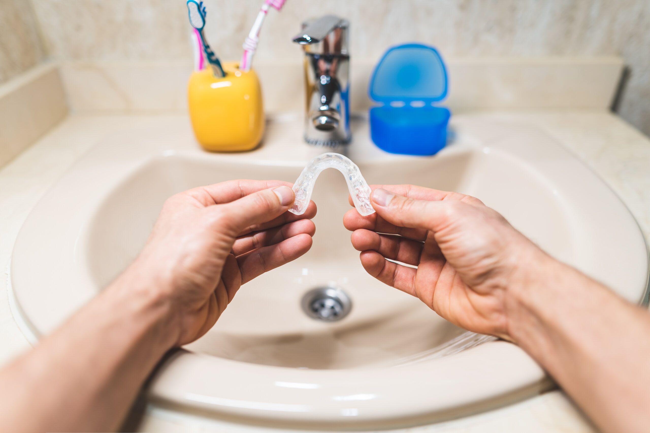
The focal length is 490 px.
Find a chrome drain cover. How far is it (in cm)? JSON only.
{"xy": [326, 304], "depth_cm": 56.3}
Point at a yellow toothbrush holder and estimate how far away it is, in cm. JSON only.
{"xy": [226, 109], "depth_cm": 51.3}
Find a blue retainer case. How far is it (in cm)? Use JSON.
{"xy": [409, 100], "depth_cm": 58.4}
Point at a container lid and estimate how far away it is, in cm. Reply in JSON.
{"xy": [409, 75], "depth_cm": 56.8}
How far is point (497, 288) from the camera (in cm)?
37.2
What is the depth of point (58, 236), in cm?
41.5
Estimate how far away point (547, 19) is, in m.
0.598
